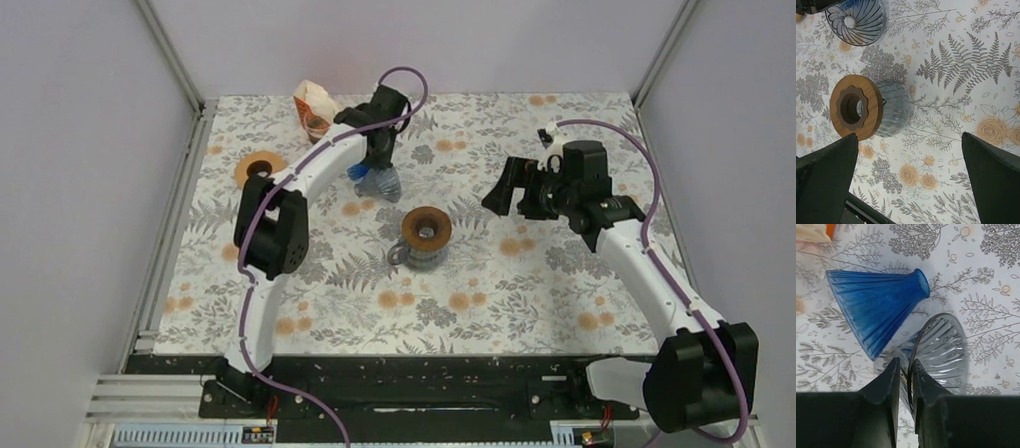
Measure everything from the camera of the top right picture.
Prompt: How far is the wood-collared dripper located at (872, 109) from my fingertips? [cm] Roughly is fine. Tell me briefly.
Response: The wood-collared dripper located at (872, 109) is 12 cm away.

